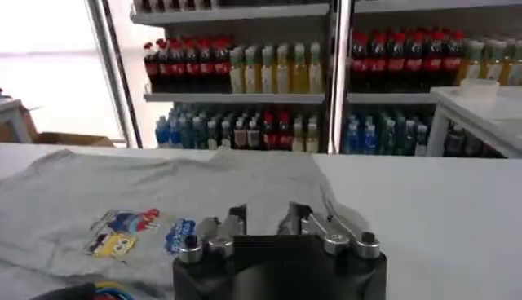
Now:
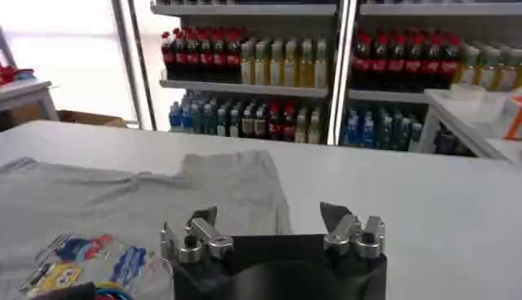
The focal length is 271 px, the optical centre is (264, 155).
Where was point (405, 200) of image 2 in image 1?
[449, 221]
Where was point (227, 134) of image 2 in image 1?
[219, 147]
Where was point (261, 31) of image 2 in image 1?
[250, 37]
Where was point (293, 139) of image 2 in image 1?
[290, 149]
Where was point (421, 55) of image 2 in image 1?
[422, 52]
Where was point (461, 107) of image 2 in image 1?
[476, 103]
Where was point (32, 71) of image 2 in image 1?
[1, 90]
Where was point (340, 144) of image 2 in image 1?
[341, 152]
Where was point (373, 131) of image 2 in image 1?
[376, 136]
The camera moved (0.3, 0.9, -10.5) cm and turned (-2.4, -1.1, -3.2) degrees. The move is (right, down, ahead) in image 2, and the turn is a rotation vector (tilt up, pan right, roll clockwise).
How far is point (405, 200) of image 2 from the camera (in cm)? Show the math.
In image 1: (449, 221)
Lens distortion: small
Corrected for the turn = (449, 221) rotated by (2.4, 1.1, 3.2) degrees = (451, 220)
Parallax in x = 451 - 405 = 46 px
Pixels from centre = 451 - 264 = 187 px
Depth = (focal length * move right - pixels from centre * move ahead) / parallax = (271 * 0.3 - 187 * (-10.5)) / 46 = (81.3 - (-1963.5)) / 46 = 2044.8 / 46 = 44.5 cm
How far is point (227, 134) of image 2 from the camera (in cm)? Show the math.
In image 1: (219, 147)
Lens distortion: small
Corrected for the turn = (219, 147) rotated by (2.4, 1.1, 3.2) degrees = (225, 133)
Parallax in x = 225 - 227 = -2 px, too small to triangulate
Depth by eye ~ 151.0 cm
